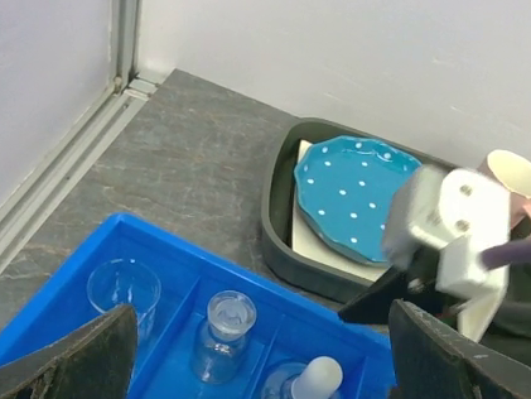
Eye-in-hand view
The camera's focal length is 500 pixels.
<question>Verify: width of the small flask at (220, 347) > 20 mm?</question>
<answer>yep</answer>
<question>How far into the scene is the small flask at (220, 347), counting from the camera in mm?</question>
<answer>The z-distance from the camera to the small flask at (220, 347) is 395 mm.</answer>
